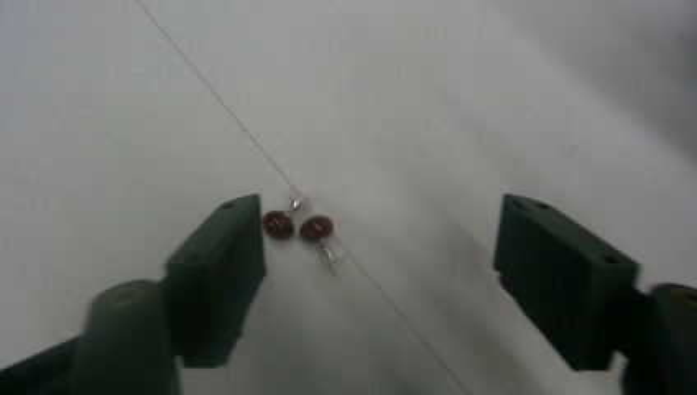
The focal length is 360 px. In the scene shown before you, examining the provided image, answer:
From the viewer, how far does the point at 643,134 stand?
13.1cm

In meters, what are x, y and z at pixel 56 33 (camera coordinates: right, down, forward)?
(-0.125, -0.070, 0.153)

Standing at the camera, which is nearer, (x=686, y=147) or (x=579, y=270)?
(x=579, y=270)

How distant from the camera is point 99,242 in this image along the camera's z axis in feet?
0.42

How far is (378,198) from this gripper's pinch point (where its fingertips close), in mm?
17

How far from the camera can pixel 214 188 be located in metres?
0.13

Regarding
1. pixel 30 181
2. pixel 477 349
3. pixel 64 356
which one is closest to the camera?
pixel 64 356

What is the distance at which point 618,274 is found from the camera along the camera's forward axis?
62 millimetres

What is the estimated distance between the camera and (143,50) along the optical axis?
149 mm

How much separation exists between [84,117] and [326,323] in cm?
12.4

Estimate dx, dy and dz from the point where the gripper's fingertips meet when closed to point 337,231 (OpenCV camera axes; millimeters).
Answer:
(-12, 5, 13)

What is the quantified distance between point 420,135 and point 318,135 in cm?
3.8

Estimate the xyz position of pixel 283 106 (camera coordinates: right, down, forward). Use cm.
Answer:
(-2.5, -3.5, 13.9)

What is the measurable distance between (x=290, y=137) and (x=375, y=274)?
6.0 centimetres

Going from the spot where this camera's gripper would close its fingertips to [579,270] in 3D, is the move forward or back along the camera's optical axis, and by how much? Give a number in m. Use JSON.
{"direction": "back", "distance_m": 0.047}

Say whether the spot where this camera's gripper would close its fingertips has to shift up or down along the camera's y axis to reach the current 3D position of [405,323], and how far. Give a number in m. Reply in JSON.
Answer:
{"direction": "down", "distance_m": 0.034}

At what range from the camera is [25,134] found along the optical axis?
14.0 cm

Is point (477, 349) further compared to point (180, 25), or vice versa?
point (180, 25)

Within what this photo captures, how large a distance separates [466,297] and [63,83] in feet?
0.58

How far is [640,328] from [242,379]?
0.10 metres

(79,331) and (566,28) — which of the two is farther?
(566,28)

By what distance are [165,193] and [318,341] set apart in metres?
0.08

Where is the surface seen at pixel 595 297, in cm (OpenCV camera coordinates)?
(4.4, 1.8, 6.3)

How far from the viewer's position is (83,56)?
0.488 ft

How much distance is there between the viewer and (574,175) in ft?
0.42

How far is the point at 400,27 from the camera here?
0.15 m

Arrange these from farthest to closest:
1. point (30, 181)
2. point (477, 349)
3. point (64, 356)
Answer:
point (30, 181)
point (477, 349)
point (64, 356)
